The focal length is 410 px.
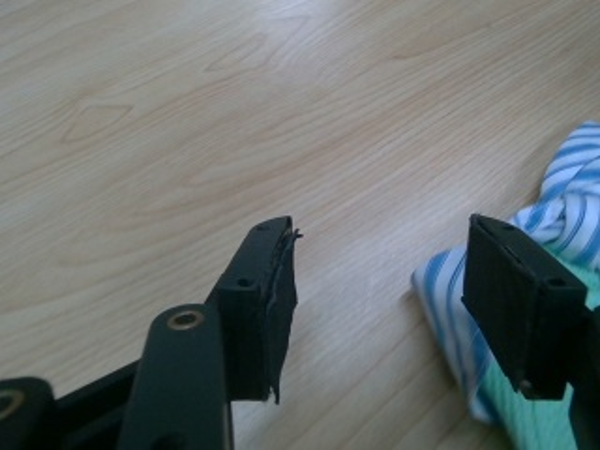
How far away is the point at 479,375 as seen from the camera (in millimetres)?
115

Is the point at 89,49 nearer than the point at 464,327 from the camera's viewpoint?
No

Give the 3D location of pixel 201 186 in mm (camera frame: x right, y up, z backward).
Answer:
(-39, 16, -170)

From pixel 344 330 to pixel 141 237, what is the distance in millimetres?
84

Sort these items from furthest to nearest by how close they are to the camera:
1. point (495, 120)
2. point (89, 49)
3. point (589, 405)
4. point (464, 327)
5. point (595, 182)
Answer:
point (89, 49), point (495, 120), point (595, 182), point (464, 327), point (589, 405)

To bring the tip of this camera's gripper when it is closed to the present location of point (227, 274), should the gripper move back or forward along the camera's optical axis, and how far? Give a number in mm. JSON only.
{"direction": "back", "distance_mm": 32}

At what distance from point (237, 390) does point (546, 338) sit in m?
0.058

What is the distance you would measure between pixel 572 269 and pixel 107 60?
220 millimetres

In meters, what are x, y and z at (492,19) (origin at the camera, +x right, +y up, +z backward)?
(0.102, 0.110, -0.207)

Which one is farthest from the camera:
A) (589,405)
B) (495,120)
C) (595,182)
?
(495,120)

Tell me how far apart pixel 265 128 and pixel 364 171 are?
0.048 metres

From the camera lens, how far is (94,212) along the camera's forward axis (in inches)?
6.54

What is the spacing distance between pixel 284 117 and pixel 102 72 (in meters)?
0.089

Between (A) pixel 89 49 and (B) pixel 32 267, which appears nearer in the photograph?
(B) pixel 32 267

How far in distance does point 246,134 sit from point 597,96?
0.168 m

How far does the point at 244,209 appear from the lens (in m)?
0.164

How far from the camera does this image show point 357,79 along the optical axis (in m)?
0.192

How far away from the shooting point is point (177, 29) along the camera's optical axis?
0.209 meters

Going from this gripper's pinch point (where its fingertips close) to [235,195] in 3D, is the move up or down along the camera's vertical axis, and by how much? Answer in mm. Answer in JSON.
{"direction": "up", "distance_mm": 19}

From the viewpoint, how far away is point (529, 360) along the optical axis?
6.8 cm

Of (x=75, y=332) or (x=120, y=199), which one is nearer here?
(x=75, y=332)

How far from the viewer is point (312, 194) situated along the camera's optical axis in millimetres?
166

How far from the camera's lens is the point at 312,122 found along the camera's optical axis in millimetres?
181

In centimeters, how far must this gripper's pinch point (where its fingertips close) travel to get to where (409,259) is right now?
4.6

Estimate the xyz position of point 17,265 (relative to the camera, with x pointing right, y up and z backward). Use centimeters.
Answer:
(-10.3, -1.5, -15.8)

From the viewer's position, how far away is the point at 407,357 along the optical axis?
0.450 ft

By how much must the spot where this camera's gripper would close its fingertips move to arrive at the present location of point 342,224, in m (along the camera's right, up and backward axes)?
(-0.003, 0.008, -0.048)
